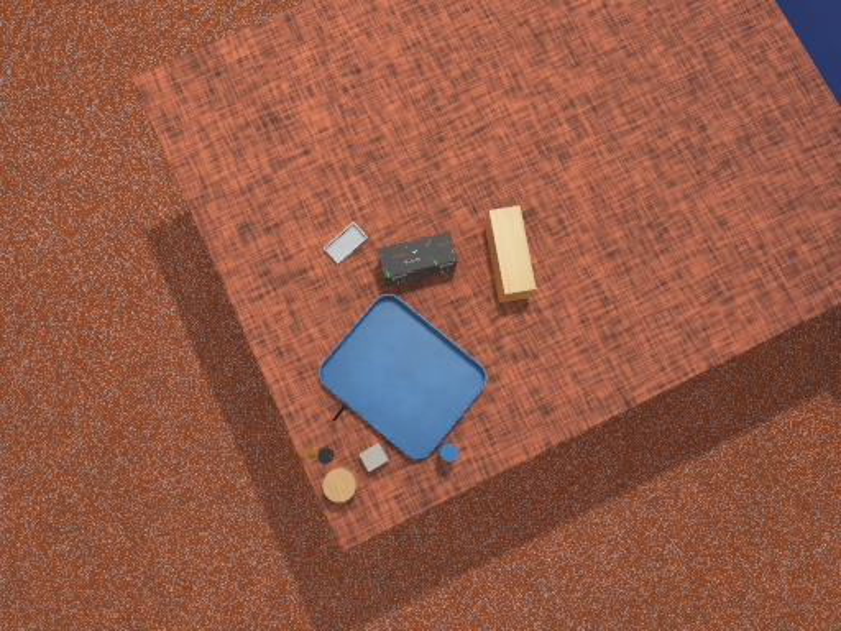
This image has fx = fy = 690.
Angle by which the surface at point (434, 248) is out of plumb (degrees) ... 90 degrees
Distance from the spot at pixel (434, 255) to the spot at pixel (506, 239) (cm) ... 11cm
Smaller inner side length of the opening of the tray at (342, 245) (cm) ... 3cm
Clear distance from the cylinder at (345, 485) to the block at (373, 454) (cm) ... 2cm
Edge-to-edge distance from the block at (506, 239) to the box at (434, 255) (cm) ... 6cm
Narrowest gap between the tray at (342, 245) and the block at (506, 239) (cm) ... 19cm
